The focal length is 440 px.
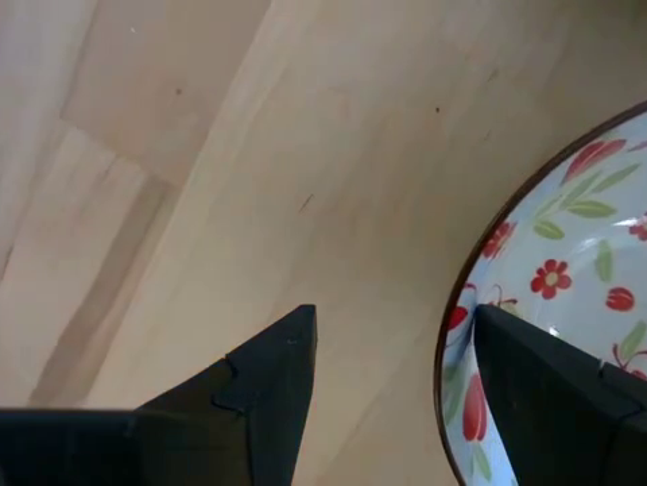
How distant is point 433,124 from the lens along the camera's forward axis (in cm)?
13.0

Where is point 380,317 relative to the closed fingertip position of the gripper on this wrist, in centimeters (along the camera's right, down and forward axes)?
(0.5, 0.5, 3.9)

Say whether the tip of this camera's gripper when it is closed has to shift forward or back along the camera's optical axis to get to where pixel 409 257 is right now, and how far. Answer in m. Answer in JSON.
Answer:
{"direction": "forward", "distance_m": 0.032}

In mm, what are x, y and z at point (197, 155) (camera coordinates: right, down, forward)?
(-41, -29, 145)

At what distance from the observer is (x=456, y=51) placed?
0.410 ft

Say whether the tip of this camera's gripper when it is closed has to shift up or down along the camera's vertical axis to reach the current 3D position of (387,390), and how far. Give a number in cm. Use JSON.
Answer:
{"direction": "down", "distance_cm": 3.2}

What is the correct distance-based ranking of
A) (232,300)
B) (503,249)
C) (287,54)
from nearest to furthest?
(503,249)
(287,54)
(232,300)

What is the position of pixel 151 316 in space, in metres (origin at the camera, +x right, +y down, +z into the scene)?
(-0.063, 0.027, 0.161)

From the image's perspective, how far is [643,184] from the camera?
10.9cm

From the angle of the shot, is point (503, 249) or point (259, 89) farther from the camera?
point (259, 89)

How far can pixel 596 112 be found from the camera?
0.402 ft

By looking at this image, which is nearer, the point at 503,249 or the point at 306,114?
the point at 503,249

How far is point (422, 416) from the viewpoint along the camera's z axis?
0.153m

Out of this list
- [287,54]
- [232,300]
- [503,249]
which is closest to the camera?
[503,249]

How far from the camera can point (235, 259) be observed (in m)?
0.151

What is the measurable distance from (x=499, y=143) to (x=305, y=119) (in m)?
0.060

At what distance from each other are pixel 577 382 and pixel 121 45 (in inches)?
6.02

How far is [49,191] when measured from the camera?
0.157m

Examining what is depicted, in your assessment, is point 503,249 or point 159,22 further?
point 159,22

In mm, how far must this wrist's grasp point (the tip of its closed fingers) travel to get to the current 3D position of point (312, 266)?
44

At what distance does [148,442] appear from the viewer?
0.038m

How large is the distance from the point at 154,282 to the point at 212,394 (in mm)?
107

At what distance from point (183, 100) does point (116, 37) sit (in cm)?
2.8

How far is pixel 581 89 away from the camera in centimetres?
12.2

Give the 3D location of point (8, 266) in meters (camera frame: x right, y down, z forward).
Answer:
(-0.117, 0.009, 0.166)

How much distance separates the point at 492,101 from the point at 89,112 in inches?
5.10

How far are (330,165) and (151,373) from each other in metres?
0.104
